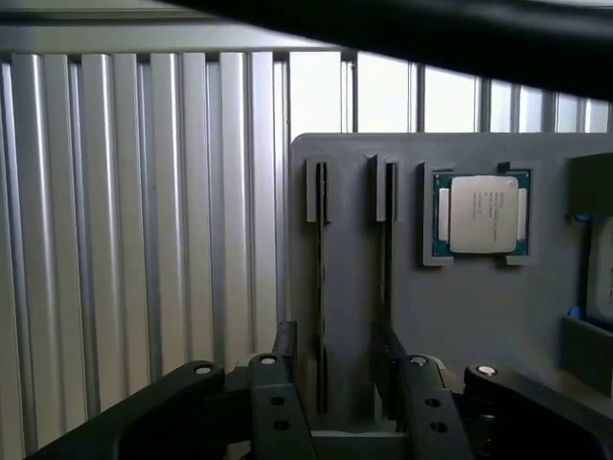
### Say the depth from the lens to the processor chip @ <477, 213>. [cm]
20.5 cm, roughly.

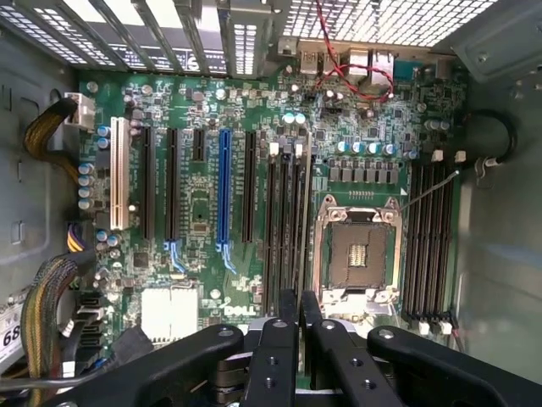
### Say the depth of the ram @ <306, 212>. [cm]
28.2 cm, roughly.

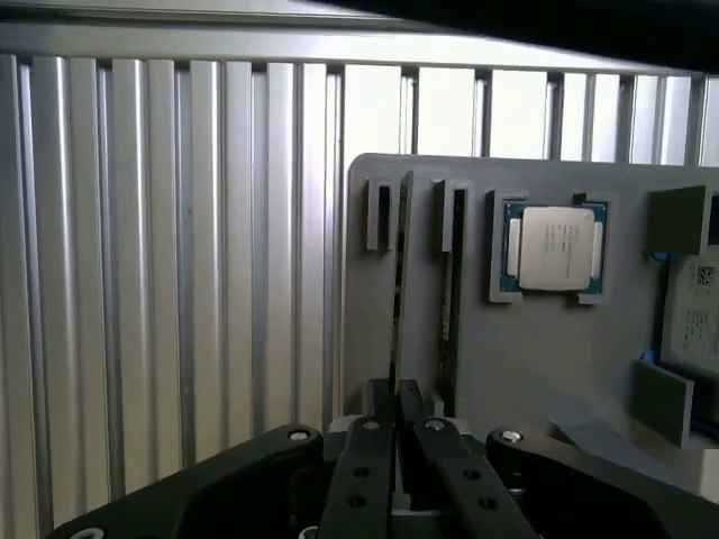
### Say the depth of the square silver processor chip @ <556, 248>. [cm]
22.2 cm, roughly.

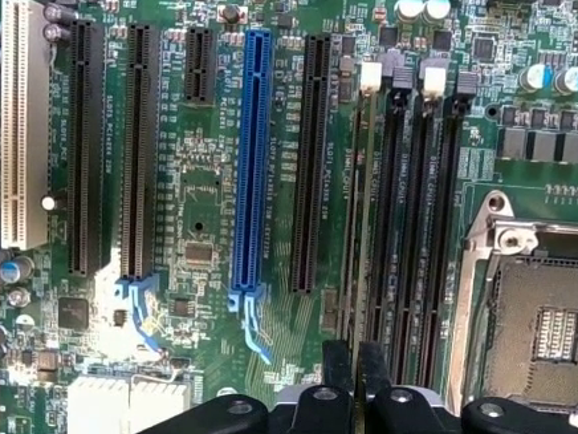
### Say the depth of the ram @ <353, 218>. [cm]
19.0 cm, roughly.

